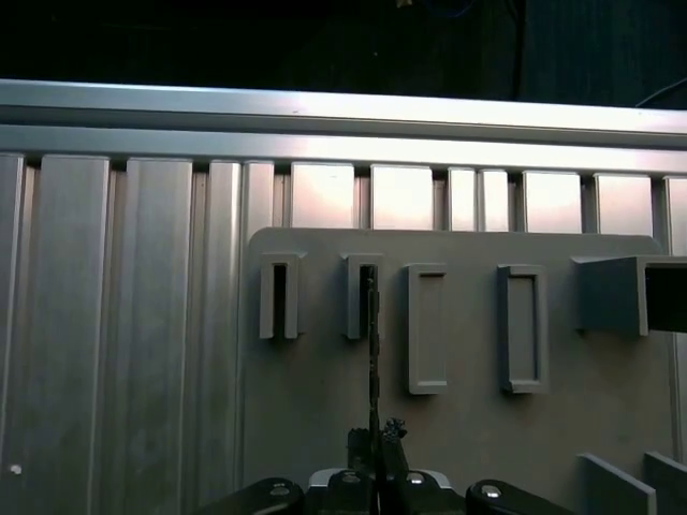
less depth (the spot at pixel (662,54) vs the spot at pixel (20,466)): The spot at pixel (20,466).
foreground pick, the thin dark memory strip at pixel (371,342) vs the grey plastic fixture at pixel (312,408): The thin dark memory strip.
closer to viewer the spot at pixel (96,120) vs the spot at pixel (530,87): The spot at pixel (96,120).
